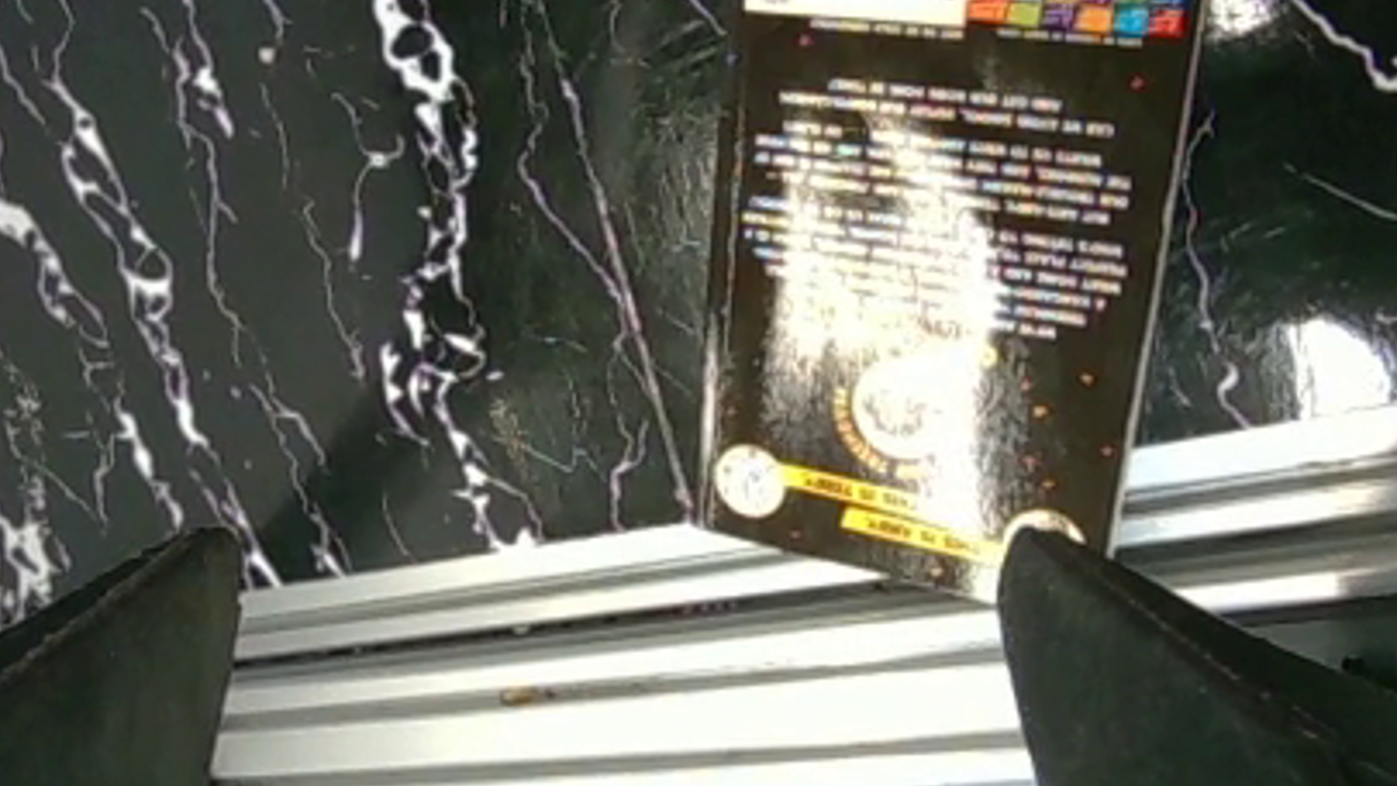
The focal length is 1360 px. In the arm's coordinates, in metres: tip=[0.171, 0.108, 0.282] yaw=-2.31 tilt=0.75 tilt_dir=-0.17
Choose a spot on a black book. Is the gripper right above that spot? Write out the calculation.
Black book: at (950, 149)
Spot straight below the gripper: (1042, 249)
Gap right in the image ~ -0.026 m
Gap up in the image ~ 0.026 m
Image right, in the arm's axes = (cos(yaw), sin(yaw)) = (cos(-2.31), sin(-2.31)) = (-0.674, -0.739)
Image up, in the arm's axes = (-sin(yaw), cos(yaw)) = (0.739, -0.674)
Move = gap right * image right + gap up * image up = -0.026 * (-0.674, -0.739) + 0.026 * (0.739, -0.674) = (0.037, 0.002) m
Goal = tip + move = (0.171, 0.108) + (0.037, 0.002) = (0.208, 0.110) m
Length of the move = sqrt(0.037**2 + 0.002**2) = 0.037 m
Lined up (within 0.02 m)? 0.037 >= 0.02, so no
